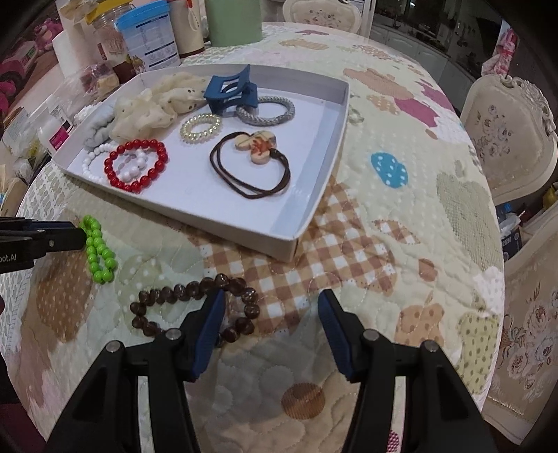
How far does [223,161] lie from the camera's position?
16.5 cm

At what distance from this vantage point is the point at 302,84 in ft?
0.658

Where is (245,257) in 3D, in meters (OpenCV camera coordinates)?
(-0.015, 0.012, 0.134)

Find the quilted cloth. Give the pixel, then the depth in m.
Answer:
(401, 227), 0.141 m

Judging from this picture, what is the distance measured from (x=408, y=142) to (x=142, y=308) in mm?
289

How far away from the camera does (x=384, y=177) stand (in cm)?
16.0

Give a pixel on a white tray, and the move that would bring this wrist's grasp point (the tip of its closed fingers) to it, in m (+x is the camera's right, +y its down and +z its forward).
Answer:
(314, 206), offset (0.022, -0.053, -0.020)

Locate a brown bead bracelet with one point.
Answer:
(195, 303)

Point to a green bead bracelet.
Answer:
(98, 249)

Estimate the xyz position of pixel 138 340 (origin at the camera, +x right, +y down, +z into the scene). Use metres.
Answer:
(-0.087, 0.068, 0.111)

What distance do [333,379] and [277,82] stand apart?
295 mm

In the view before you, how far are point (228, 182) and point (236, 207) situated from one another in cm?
2.2

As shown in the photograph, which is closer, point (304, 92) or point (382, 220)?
point (382, 220)

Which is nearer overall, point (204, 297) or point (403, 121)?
point (204, 297)

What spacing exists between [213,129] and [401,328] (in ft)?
0.725

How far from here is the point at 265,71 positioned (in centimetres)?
20.0

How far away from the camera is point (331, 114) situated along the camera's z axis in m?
0.193

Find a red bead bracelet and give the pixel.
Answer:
(136,166)

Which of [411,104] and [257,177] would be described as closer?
[257,177]

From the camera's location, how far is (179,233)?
142 mm

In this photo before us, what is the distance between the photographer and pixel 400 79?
270 millimetres

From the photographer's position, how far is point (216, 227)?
0.120 metres
